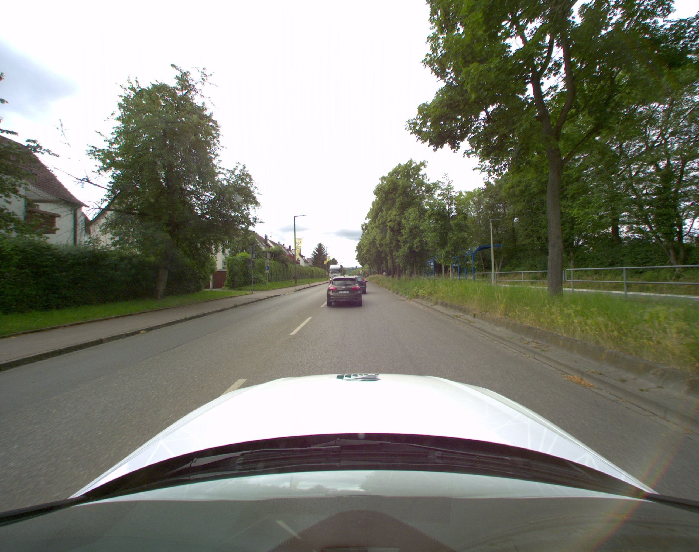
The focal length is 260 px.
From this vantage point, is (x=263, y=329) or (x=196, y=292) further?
(x=196, y=292)

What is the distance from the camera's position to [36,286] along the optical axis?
10313mm

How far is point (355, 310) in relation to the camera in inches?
449

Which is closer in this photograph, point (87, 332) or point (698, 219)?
point (87, 332)

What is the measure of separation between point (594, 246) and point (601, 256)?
1050 millimetres

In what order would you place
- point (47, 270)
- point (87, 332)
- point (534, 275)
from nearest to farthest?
point (87, 332) < point (47, 270) < point (534, 275)

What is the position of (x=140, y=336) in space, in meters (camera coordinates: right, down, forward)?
(-6.22, 1.78, 7.60)

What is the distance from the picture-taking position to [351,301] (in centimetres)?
1249

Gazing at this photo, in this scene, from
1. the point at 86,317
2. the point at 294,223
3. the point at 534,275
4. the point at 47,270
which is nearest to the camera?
the point at 86,317

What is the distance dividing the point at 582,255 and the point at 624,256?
335 centimetres

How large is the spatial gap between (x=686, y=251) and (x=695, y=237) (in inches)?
52.4

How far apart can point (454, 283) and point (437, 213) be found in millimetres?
4380

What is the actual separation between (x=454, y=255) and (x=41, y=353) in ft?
49.7

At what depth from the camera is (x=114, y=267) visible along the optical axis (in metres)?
13.3

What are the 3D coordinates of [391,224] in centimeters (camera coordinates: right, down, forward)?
(418, -552, 2926)

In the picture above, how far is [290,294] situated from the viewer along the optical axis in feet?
78.2

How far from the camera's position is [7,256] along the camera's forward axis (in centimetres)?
920

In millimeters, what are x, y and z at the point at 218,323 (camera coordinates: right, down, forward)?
(-4754, 1696, 9139)

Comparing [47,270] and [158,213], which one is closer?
[47,270]

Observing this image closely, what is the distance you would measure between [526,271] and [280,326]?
455 inches

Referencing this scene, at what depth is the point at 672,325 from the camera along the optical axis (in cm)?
337

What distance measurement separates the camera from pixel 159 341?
683 centimetres

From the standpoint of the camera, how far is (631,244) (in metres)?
19.4
